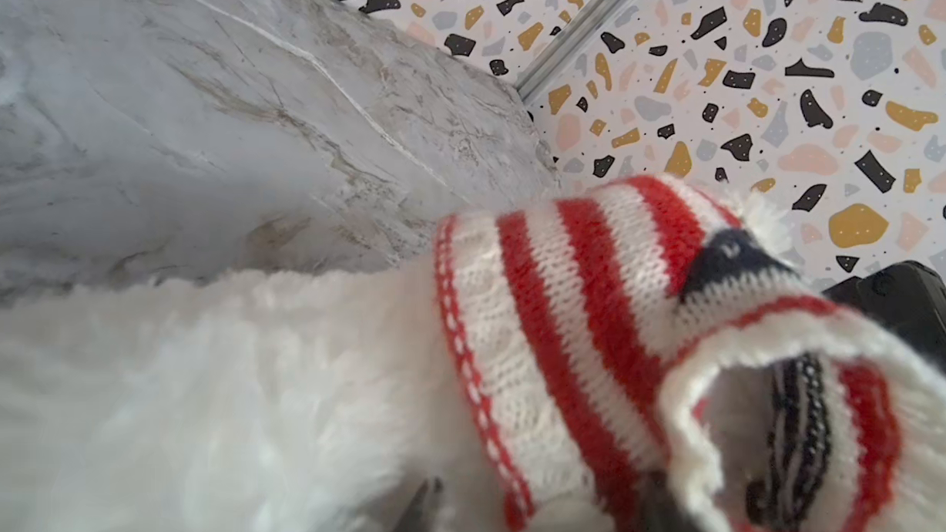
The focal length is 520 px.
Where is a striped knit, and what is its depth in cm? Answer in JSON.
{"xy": [612, 294], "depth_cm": 9.4}
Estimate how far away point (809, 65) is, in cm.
73.4
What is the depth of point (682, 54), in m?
0.823
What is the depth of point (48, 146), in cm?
29.1
